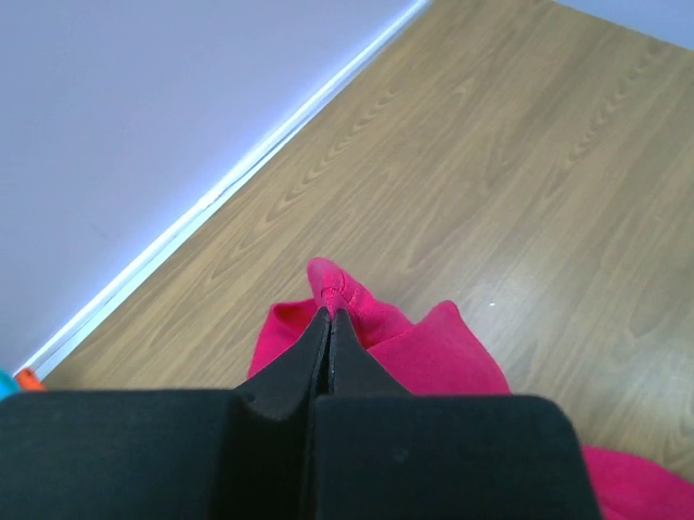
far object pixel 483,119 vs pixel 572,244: pixel 483,119
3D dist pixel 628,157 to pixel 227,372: 49.7 cm
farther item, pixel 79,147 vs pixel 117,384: pixel 117,384
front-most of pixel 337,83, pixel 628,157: pixel 628,157
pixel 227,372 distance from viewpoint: 43.9 cm
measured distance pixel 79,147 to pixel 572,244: 49.0 cm
